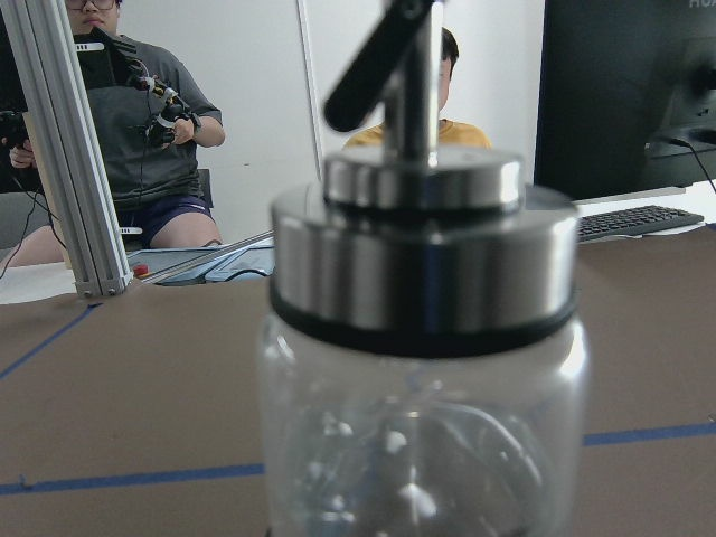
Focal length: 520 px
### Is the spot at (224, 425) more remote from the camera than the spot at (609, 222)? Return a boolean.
false

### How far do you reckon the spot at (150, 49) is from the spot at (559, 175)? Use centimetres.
143.6

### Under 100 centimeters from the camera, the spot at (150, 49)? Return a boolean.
false

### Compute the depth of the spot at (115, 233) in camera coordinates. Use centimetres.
67.3

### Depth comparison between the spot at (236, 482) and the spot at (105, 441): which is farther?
spot at (105, 441)

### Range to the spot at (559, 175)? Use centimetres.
77.4

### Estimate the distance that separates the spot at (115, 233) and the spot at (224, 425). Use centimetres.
40.8

